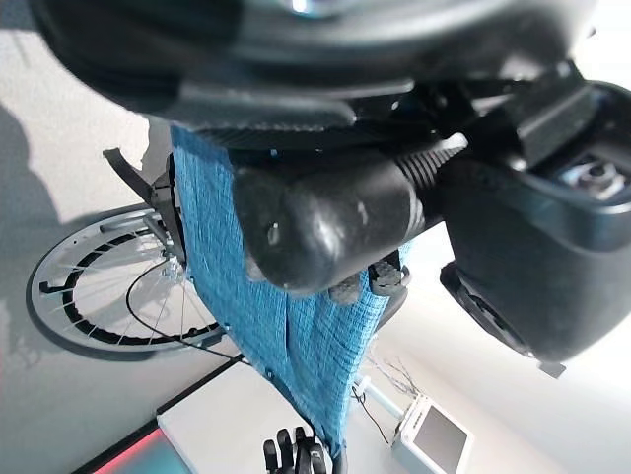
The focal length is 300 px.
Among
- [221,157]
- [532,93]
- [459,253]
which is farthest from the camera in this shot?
[221,157]

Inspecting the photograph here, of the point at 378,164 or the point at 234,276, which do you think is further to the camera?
the point at 234,276

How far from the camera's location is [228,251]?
0.726 ft

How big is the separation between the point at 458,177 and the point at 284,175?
0.143 ft

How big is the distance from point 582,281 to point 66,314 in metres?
0.848

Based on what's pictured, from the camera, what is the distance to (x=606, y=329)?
73mm

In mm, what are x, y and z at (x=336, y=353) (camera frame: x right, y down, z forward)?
(3, 58, 161)

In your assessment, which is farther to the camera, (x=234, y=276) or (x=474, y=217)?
(x=234, y=276)

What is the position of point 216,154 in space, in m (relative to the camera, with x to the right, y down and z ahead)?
(-0.071, -0.057, 0.186)

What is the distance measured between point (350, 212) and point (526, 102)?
4.4cm

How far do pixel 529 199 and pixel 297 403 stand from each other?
0.222m

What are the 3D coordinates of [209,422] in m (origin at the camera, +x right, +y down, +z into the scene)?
(-0.454, 0.663, 1.116)

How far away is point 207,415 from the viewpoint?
3.723 ft

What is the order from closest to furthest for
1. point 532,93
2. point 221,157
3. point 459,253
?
point 532,93 → point 459,253 → point 221,157

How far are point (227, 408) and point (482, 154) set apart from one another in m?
1.360

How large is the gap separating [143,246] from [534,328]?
0.802 m

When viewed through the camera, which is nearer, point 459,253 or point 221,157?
point 459,253

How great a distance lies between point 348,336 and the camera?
0.151 metres

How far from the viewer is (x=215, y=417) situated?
113.4 cm

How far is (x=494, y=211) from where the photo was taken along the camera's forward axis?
0.071 metres

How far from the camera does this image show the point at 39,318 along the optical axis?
0.596 meters

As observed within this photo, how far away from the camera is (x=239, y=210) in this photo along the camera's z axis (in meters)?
0.085

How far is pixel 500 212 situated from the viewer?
0.227 feet
